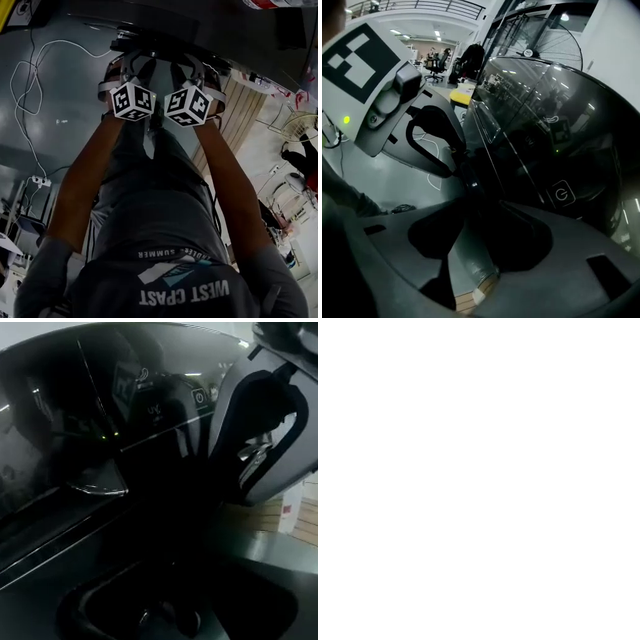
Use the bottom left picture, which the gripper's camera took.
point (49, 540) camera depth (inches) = 4
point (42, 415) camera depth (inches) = 4
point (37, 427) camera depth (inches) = 4
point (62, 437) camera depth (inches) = 4
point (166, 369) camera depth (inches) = 4
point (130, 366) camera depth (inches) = 4
